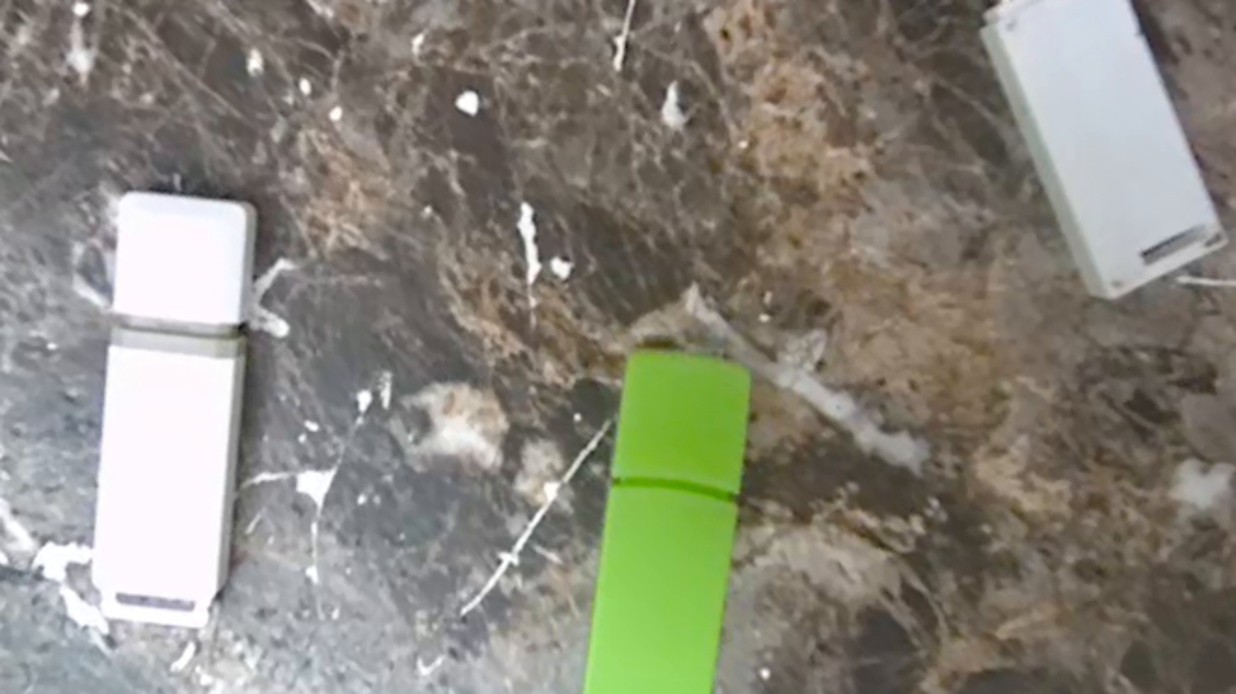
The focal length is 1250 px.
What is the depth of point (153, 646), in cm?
18.7
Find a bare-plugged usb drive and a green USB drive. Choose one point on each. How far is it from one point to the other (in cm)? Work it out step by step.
Bare-plugged usb drive: at (1084, 80), depth ≈ 17.3 cm
Green USB drive: at (674, 477), depth ≈ 17.6 cm
Gap in the image plane ≈ 7.6 cm
Depth gap = 17.6 - 17.3 = 0.3 cm
Distance = √(gap in the image plane² + depth gap²) = √(7.6² + 0.3²) = 7.6 cm
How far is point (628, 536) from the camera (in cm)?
17.7
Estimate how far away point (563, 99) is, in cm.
18.1
